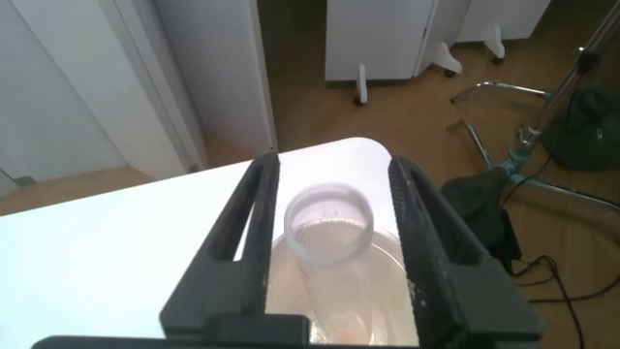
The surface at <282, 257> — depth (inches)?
Approximately 5.2 in
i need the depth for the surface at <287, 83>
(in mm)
Approximately 1466 mm
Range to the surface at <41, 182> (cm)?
Approximately 121.0 cm
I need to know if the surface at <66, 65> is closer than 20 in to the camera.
No
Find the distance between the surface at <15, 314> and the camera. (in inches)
Approximately 8.1 in
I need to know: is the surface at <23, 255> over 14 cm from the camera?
Yes
